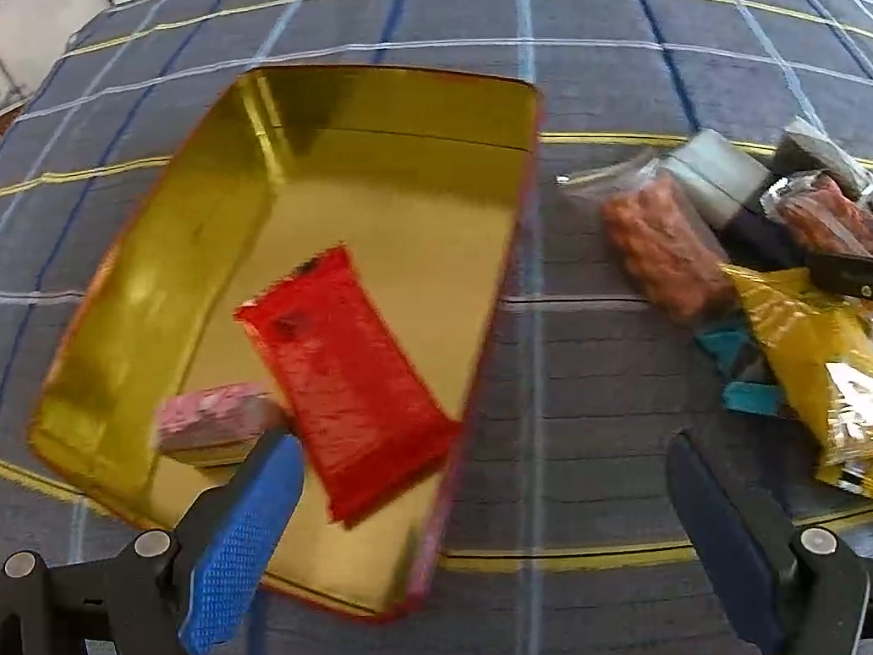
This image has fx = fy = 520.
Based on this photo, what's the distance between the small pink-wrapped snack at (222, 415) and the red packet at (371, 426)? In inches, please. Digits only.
2.2
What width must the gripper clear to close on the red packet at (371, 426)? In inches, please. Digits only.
2.0
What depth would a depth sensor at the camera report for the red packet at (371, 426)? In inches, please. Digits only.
7.3
